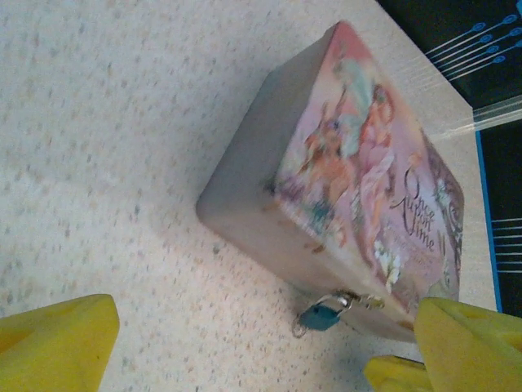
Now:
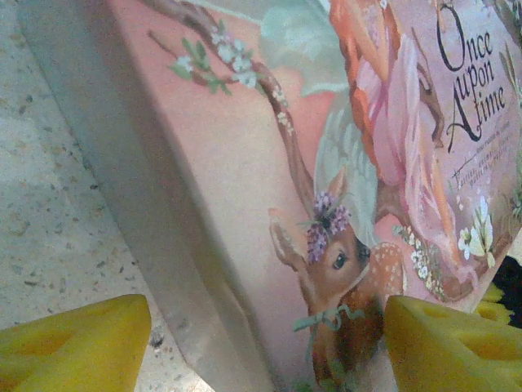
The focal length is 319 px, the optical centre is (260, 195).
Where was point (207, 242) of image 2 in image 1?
[284, 150]
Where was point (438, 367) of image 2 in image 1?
on the gripper
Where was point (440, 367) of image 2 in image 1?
on the gripper
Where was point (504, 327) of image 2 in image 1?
on the gripper
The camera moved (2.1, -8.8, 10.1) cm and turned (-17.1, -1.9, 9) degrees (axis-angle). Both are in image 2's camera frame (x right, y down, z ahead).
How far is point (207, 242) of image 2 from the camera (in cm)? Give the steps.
Match in image 1: (284, 150)
Lens distortion: small
Corrected for the turn = (284, 150) rotated by (17.1, 1.9, -9) degrees = (281, 41)
Shift in y = 41 - 242 = -201 px
Pixels from centre = 41 - 195 = -154 px
Depth = (focal length * move down - pixels from centre * move ahead) / shift = (319 * (-8.8) - (-154) * 10.1) / (-201) = (-2807.2 - (-1555.4)) / (-201) = -1251.8 / (-201) = 6.2 cm
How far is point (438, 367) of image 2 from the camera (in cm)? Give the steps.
Match in image 1: it moves with the camera, so can't triangulate
Depth by eye: about 6.5 cm
